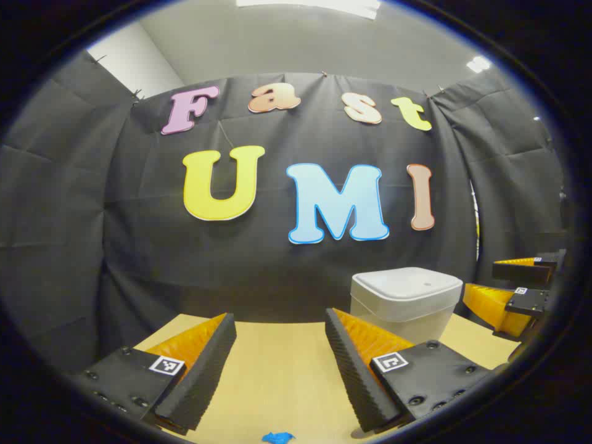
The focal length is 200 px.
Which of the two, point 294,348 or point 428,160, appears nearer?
point 294,348

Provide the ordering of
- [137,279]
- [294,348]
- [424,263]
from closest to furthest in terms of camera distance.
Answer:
1. [294,348]
2. [137,279]
3. [424,263]

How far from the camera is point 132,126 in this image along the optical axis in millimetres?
715

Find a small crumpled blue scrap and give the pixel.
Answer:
[279,438]

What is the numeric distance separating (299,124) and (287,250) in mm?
628

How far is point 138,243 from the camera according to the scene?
0.687m

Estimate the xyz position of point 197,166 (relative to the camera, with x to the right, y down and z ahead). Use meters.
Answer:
(-0.416, -0.277, 0.740)

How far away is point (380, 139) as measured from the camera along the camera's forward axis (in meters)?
0.834

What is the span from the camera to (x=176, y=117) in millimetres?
751

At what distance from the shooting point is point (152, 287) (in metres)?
0.680

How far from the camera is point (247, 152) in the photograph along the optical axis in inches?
30.22

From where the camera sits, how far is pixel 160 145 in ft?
2.399

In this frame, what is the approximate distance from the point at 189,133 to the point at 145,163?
27.3cm

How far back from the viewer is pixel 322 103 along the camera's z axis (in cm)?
81.8

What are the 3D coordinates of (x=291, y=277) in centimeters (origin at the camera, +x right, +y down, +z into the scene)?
(-1.5, 24.5, 74.3)

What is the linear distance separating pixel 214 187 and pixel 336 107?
2.428ft

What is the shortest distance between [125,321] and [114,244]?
501 millimetres

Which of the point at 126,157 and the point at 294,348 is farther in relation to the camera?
the point at 126,157
